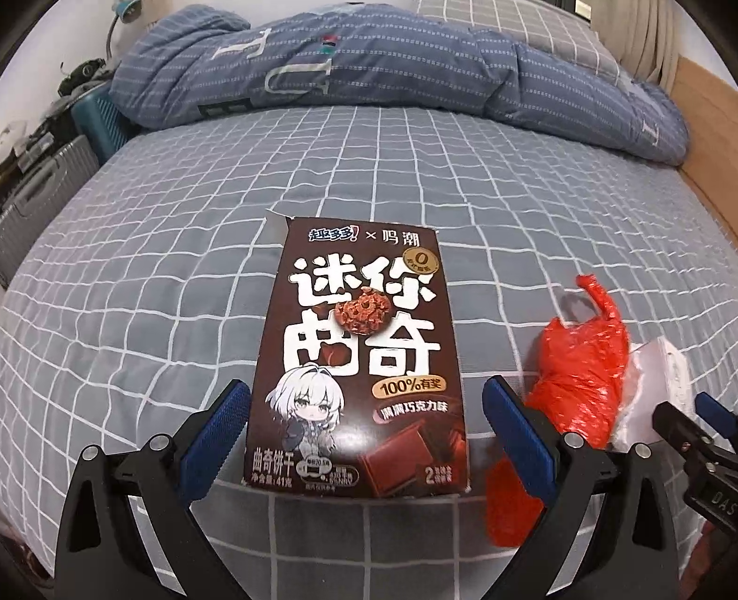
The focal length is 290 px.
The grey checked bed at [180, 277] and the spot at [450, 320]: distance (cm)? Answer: approximately 21.7cm
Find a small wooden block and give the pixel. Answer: I don't see the small wooden block anywhere in the frame.
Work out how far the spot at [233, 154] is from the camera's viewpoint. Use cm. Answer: approximately 38.3cm
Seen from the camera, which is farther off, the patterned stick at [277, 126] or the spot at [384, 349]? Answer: I can't find the patterned stick in this picture.
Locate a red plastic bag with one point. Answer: [578, 371]
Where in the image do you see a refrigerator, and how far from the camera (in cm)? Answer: I can't tell, because I don't see any refrigerator.
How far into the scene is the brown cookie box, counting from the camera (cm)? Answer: approximately 12.2cm
